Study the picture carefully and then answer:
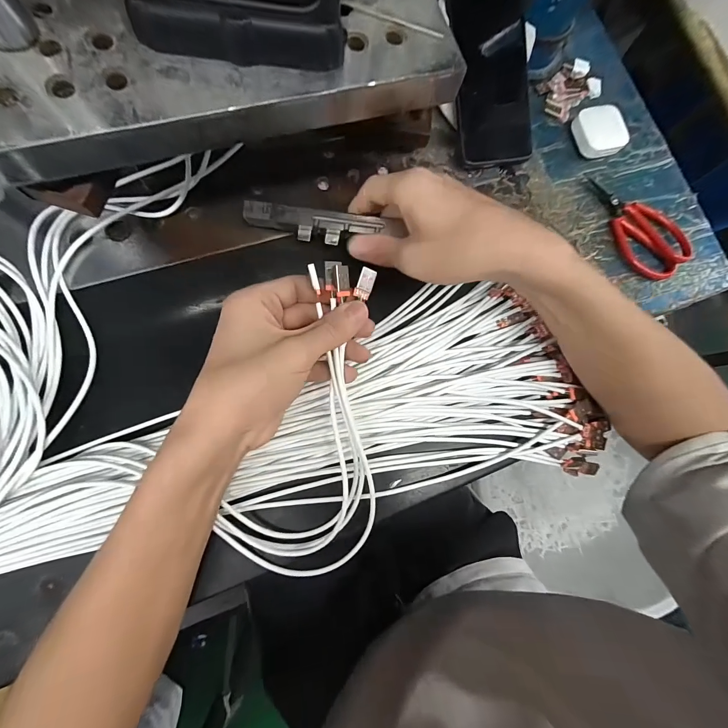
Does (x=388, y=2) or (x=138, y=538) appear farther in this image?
(x=388, y=2)

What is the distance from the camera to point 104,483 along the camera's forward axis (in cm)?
23.0

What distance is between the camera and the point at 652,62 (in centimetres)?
99.5

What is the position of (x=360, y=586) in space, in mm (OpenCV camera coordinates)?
(-5, 287, 434)

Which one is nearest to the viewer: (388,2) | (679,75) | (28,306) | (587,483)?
(388,2)

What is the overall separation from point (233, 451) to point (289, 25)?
0.233 metres

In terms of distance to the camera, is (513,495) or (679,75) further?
(679,75)

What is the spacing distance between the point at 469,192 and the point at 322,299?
11.7cm

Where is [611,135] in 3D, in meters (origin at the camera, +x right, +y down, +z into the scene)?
(0.254, -0.234, 0.346)

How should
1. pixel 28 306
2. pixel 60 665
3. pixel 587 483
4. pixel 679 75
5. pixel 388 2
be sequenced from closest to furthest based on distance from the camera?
pixel 60 665
pixel 388 2
pixel 28 306
pixel 587 483
pixel 679 75

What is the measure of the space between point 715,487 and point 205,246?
0.414 meters

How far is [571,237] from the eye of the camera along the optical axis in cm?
33.8

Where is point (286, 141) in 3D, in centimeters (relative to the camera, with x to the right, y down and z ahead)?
(-7.1, -20.3, 31.3)

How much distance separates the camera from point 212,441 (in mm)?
186

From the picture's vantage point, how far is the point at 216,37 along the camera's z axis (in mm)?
178

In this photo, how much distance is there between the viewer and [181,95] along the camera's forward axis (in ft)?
0.594

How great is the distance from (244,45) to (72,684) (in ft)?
1.169

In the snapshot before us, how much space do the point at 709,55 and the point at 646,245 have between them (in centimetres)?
40.5

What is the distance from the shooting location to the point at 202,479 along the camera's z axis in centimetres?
19.4

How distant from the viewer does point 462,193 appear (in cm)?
21.1

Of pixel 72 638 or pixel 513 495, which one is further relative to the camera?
pixel 513 495

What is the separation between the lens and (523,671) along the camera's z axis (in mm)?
215

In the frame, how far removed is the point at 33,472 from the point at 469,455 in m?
0.311
